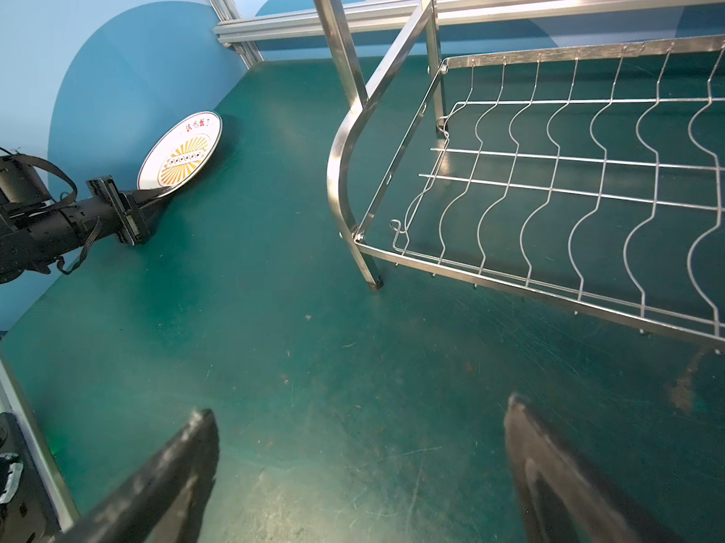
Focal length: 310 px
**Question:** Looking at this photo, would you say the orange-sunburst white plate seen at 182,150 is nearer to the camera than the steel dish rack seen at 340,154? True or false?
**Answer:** false

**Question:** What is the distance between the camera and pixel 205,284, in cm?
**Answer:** 40.1 cm

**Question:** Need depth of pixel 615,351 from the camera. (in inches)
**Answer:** 9.5 in

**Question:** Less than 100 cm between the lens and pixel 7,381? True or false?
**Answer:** true

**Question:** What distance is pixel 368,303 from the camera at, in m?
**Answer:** 0.320 m

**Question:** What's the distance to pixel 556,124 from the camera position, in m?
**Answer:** 0.350 m

